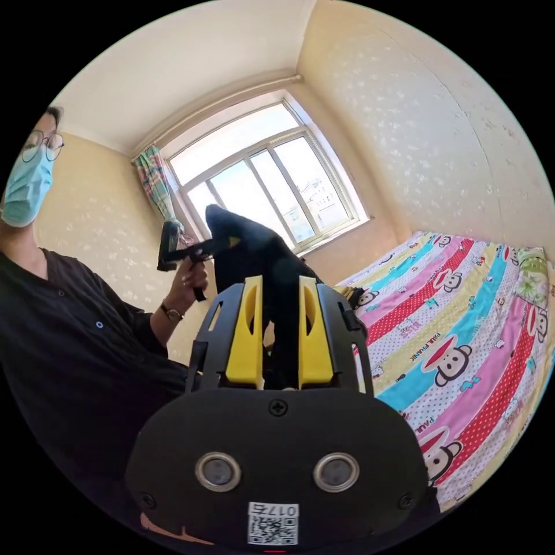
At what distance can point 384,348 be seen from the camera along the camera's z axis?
0.554 m

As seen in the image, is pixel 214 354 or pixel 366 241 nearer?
pixel 214 354

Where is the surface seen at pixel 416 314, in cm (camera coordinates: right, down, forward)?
(63.0, 13.6, 58.0)

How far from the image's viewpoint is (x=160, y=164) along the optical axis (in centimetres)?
116.3

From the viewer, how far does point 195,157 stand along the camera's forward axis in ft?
4.721

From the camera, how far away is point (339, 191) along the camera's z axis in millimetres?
1600

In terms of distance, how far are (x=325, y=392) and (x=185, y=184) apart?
2203mm

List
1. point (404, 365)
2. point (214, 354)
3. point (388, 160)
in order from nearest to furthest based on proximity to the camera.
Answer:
point (214, 354)
point (404, 365)
point (388, 160)

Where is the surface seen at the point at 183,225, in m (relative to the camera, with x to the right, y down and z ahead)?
(-0.997, -0.616, 1.452)

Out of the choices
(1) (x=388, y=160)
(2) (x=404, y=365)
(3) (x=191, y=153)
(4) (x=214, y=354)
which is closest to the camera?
(4) (x=214, y=354)

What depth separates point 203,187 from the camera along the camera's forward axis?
154.4cm

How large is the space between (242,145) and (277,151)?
412 millimetres

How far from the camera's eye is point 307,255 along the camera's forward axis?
1565mm

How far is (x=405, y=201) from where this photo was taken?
1.135m

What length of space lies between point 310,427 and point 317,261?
5.264 ft

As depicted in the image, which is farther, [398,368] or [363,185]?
[363,185]

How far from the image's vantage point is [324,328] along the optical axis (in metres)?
0.079

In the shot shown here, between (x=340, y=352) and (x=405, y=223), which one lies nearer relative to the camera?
(x=340, y=352)

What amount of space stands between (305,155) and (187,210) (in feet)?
4.859

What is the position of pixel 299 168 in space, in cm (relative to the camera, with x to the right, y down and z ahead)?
(22.8, -129.8, 154.2)

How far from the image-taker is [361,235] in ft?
4.992

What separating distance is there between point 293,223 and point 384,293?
120.9 cm

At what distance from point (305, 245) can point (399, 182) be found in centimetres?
116.0
